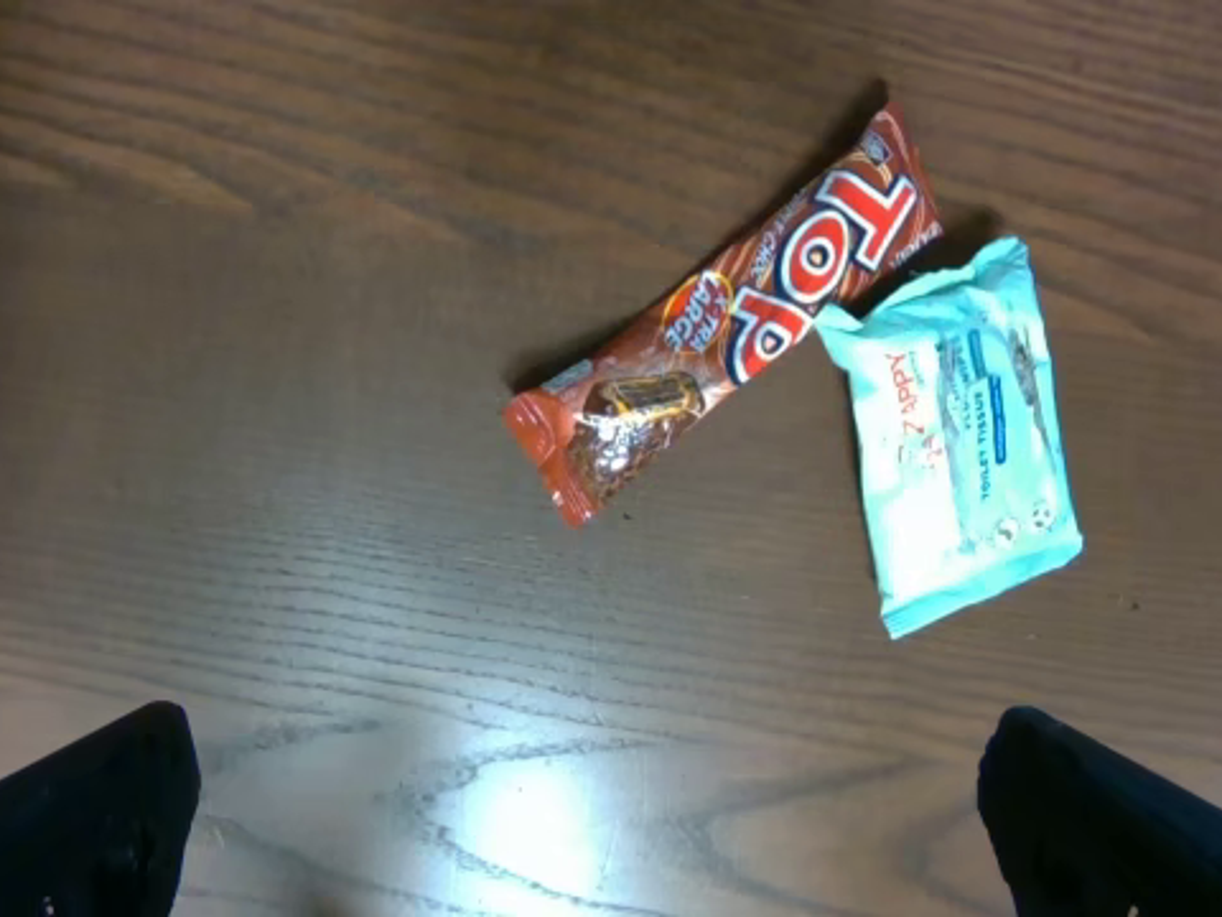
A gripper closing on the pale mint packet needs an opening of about 3 inches.
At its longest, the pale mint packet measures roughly 5 inches.
